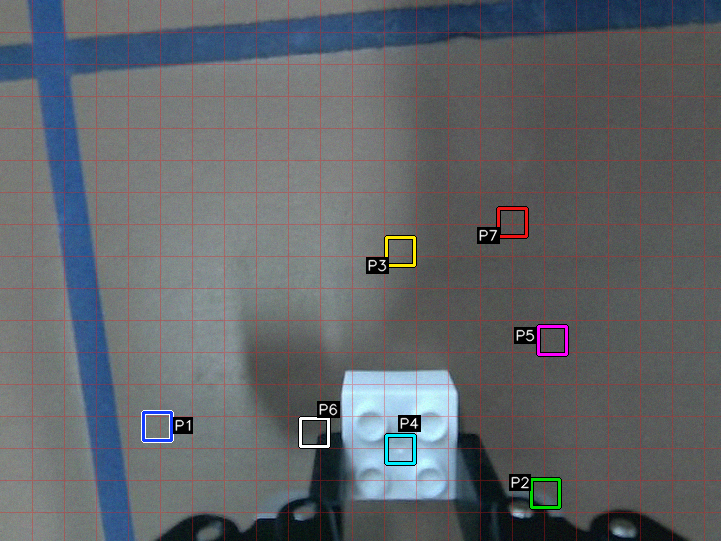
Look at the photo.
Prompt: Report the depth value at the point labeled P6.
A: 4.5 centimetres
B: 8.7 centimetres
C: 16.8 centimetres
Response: C: 16.8 centimetres

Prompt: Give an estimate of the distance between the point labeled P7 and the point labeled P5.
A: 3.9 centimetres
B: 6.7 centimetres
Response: A: 3.9 centimetres

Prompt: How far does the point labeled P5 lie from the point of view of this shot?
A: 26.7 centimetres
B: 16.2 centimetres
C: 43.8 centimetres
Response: B: 16.2 centimetres

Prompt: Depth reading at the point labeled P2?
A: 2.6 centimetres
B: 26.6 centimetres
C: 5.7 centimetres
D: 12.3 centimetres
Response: D: 12.3 centimetres

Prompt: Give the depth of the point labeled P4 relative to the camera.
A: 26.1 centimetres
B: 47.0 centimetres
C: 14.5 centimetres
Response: C: 14.5 centimetres

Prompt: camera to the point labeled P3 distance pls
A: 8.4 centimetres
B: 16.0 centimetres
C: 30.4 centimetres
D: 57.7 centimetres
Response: B: 16.0 centimetres

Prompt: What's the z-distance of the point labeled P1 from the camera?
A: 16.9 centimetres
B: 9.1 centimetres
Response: A: 16.9 centimetres

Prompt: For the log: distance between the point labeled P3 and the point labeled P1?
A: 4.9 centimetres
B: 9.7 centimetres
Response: B: 9.7 centimetres

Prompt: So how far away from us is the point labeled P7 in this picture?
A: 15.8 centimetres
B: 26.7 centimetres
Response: A: 15.8 centimetres

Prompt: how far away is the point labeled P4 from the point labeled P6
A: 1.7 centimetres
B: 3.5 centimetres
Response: B: 3.5 centimetres

